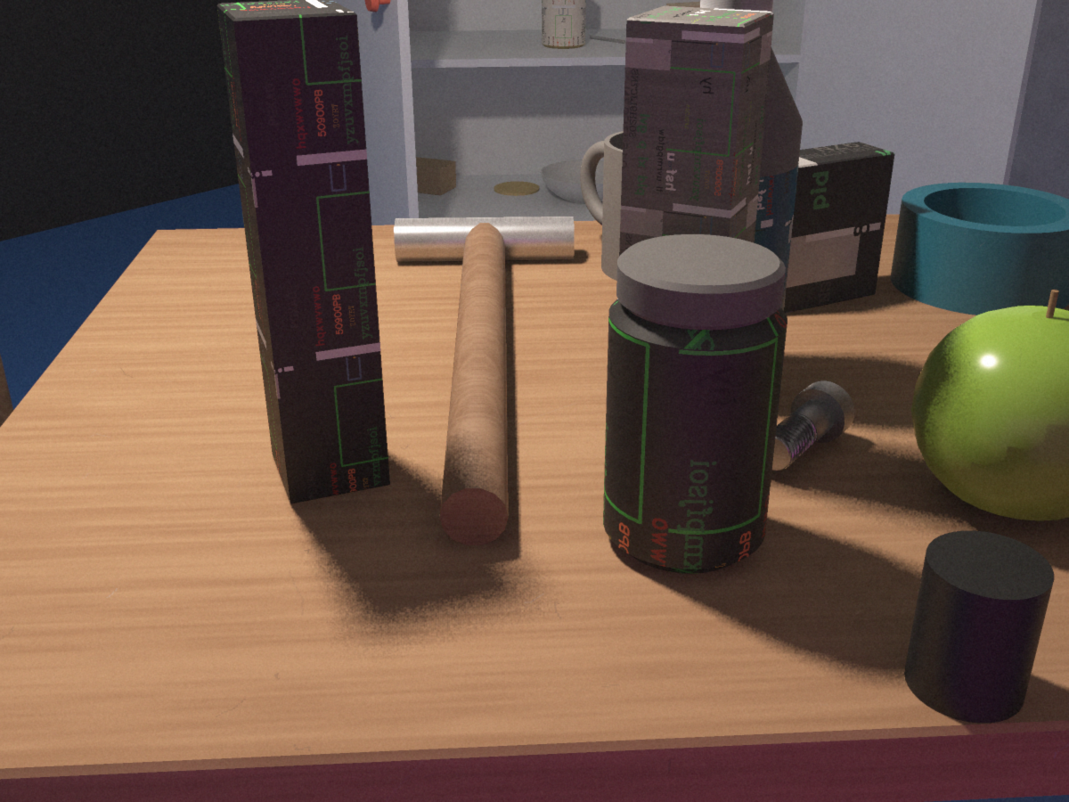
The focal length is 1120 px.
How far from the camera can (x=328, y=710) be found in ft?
1.099

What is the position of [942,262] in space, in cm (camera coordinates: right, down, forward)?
(22.5, -7.6, 61.5)

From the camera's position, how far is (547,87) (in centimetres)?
210.7

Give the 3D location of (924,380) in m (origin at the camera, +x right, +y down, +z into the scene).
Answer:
(0.148, -0.008, 0.424)

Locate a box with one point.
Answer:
[309, 239]

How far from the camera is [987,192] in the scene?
2.196ft

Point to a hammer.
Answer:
[480,354]

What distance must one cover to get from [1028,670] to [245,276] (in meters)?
0.497

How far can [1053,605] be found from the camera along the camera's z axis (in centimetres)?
38.0

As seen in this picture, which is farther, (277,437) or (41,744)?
(277,437)

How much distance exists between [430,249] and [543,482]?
270 millimetres

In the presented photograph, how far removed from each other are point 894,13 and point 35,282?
1843 millimetres

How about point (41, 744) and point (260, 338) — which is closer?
point (41, 744)

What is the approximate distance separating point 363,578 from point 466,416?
0.087 metres

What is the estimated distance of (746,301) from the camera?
35.0cm

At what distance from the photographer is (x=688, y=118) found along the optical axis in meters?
0.410

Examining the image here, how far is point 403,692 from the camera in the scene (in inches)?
13.46

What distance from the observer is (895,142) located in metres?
1.706

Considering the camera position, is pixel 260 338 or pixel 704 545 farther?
pixel 260 338
